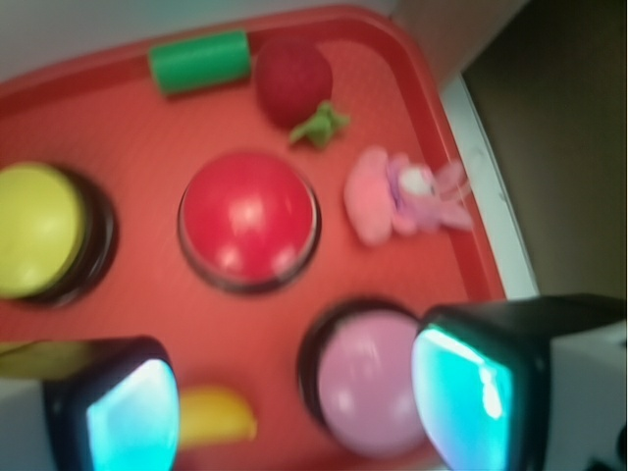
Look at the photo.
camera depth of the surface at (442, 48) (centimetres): 20
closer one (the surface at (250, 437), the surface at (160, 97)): surface at (250, 437)
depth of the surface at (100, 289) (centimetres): 19
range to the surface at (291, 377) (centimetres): 20
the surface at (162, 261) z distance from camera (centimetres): 20
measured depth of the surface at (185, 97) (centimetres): 21
